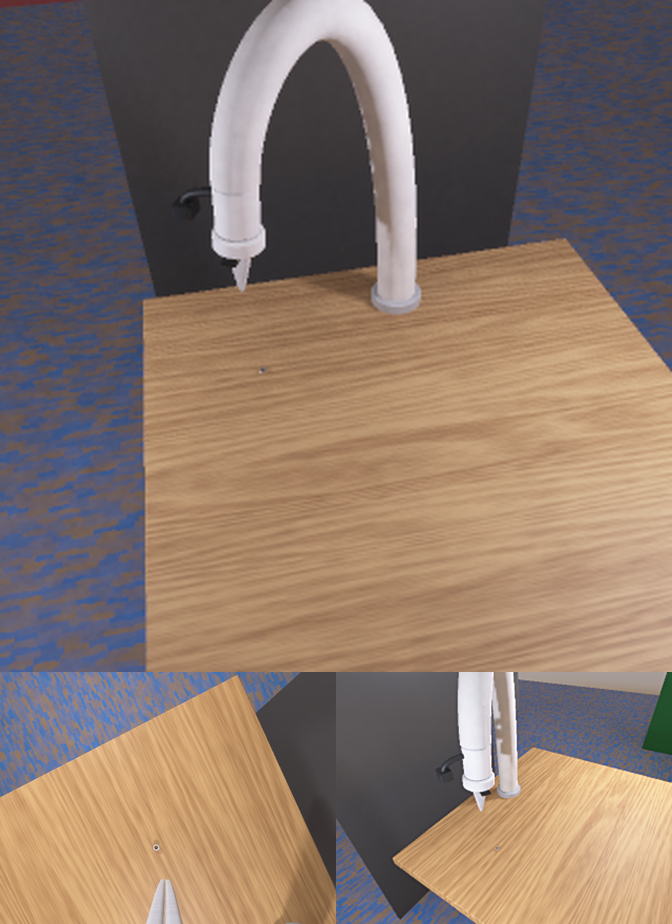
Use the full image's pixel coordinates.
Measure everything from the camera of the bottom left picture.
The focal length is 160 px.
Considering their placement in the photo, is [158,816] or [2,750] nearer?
[158,816]

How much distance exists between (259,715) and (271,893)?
0.644m

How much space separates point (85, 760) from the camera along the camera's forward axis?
0.885 ft

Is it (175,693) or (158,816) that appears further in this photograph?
(175,693)

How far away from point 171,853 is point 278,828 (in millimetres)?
185

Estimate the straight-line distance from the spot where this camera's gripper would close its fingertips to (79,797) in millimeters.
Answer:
220

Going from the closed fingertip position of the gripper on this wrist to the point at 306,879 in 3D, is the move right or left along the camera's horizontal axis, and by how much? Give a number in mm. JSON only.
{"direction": "right", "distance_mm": 236}

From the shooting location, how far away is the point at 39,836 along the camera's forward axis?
279 mm

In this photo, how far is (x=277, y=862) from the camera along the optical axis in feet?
0.890

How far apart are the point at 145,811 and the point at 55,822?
0.157 meters

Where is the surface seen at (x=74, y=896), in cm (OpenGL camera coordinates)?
(-16.4, -17.5, -28.4)

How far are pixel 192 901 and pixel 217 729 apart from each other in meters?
0.295

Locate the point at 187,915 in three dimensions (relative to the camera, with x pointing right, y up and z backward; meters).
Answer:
(0.034, -0.206, -0.280)

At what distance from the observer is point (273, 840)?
0.884ft

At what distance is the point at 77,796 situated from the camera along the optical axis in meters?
0.273

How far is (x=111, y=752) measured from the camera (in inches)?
10.54

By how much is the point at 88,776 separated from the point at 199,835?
212 mm

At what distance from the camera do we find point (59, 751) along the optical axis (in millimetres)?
937

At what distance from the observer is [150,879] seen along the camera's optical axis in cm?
27.8

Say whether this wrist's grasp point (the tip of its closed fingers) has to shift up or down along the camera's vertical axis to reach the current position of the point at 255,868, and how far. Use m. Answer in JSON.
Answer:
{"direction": "down", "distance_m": 0.054}

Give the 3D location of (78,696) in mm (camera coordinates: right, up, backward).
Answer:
(-510, 579, -917)

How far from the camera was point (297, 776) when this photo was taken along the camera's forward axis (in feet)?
1.982

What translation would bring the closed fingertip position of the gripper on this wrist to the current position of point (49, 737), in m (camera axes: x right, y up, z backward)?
(-0.685, 0.417, -0.809)

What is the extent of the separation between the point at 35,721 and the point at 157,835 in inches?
44.12

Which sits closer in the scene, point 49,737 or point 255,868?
point 255,868
